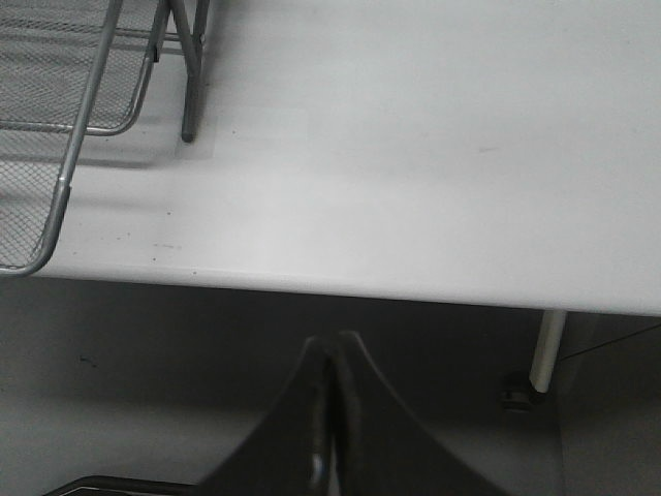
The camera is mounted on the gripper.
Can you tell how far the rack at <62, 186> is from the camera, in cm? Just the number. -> 25.9
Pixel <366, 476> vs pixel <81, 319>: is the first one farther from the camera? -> Nope
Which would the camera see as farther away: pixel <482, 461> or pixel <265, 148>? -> pixel <482, 461>
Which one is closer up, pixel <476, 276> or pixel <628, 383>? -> pixel <476, 276>
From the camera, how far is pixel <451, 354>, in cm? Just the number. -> 107.1
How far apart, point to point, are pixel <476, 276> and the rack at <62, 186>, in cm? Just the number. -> 27.4
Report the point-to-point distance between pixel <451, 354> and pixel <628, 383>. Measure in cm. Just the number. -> 37.6
